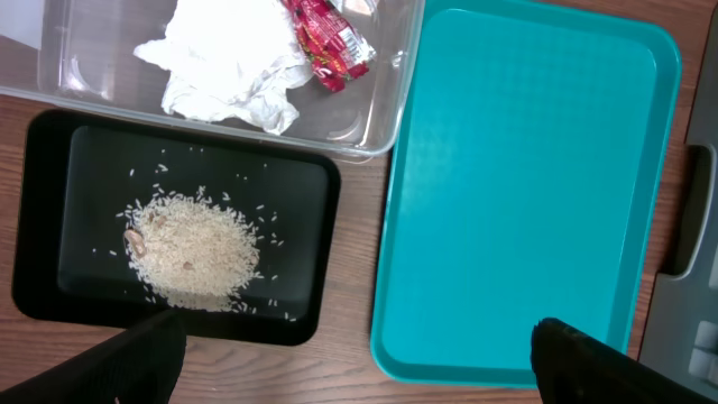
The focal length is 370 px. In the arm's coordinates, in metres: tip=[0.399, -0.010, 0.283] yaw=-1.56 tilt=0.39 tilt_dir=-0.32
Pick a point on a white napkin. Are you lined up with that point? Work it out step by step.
White napkin: at (230, 54)
Where the gripper would land: (322, 212)
Error right in the picture ~ -0.084 m
Error up in the picture ~ 0.148 m
Picture right, in the arm's axes = (cos(yaw), sin(yaw)) = (cos(-1.56), sin(-1.56)) = (0.011, -1.000)
Picture up, in the arm's axes = (-sin(yaw), cos(yaw)) = (1.000, 0.011)
Move = error right * picture right + error up * picture up = -0.084 * (0.011, -1.000) + 0.148 * (1.000, 0.011) = (0.147, 0.086) m
Goal = tip + move = (0.399, -0.010) + (0.147, 0.086) = (0.546, 0.076) m
Length of the move = sqrt(0.147**2 + 0.086**2) = 0.170 m
Lined up (within 0.02 m)? 0.170 >= 0.02, so no
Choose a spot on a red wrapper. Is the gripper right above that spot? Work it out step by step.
Red wrapper: at (340, 52)
Where the gripper would land: (322, 212)
Error right in the picture ~ 0.016 m
Error up in the picture ~ 0.154 m
Picture right, in the arm's axes = (cos(yaw), sin(yaw)) = (cos(-1.56), sin(-1.56)) = (0.011, -1.000)
Picture up, in the arm's axes = (-sin(yaw), cos(yaw)) = (1.000, 0.011)
Move = error right * picture right + error up * picture up = 0.016 * (0.011, -1.000) + 0.154 * (1.000, 0.011) = (0.154, -0.014) m
Goal = tip + move = (0.399, -0.010) + (0.154, -0.014) = (0.553, -0.024) m
Length of the move = sqrt(0.154**2 + (-0.014)**2) = 0.155 m
Lined up (within 0.02 m)? 0.155 >= 0.02, so no
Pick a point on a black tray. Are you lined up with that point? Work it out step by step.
Black tray: at (75, 284)
Where the gripper would land: (322, 212)
Error right in the picture ~ -0.246 m
Error up in the picture ~ -0.071 m
Picture right, in the arm's axes = (cos(yaw), sin(yaw)) = (cos(-1.56), sin(-1.56)) = (0.011, -1.000)
Picture up, in the arm's axes = (-sin(yaw), cos(yaw)) = (1.000, 0.011)
Move = error right * picture right + error up * picture up = -0.246 * (0.011, -1.000) + (-0.071) * (1.000, 0.011) = (-0.074, 0.245) m
Goal = tip + move = (0.399, -0.010) + (-0.074, 0.245) = (0.325, 0.235) m
Length of the move = sqrt((-0.074)**2 + 0.245**2) = 0.256 m
Lined up (within 0.02 m)? 0.256 >= 0.02, so no
